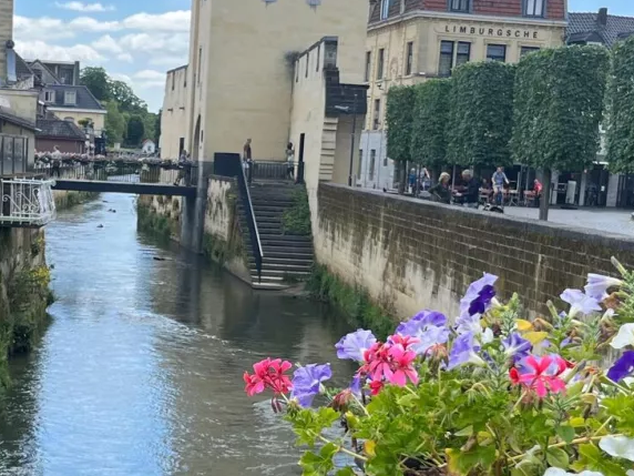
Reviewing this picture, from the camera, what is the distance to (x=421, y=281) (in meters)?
23.5

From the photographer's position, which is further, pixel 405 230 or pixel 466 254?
pixel 405 230

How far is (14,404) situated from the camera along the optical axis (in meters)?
17.7

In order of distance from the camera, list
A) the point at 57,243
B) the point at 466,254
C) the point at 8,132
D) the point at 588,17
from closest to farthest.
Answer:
the point at 466,254
the point at 8,132
the point at 57,243
the point at 588,17

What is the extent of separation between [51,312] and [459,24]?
29.9 metres

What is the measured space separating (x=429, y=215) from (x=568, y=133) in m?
3.26

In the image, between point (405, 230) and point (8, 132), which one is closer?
point (405, 230)

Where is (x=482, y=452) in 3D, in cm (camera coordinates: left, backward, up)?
(-26, -215, -34)

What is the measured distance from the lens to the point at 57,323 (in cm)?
2626

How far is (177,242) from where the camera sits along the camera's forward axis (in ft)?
164

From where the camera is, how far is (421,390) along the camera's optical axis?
2264mm

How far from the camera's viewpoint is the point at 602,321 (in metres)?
2.65

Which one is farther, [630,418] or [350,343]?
[350,343]

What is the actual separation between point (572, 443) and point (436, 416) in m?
0.22

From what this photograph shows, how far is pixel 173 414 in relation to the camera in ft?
59.0

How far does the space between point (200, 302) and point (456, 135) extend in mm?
7160

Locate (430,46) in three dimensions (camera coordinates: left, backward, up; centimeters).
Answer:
(-433, -5392, 739)

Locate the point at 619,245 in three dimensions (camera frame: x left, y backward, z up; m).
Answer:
(-2.97, -13.68, -0.10)

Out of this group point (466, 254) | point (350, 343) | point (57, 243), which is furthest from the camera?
point (57, 243)

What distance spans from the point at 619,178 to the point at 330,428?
45804mm

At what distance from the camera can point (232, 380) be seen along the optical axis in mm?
20939

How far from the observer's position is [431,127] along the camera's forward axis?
35323mm

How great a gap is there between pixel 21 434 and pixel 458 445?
47.6 feet
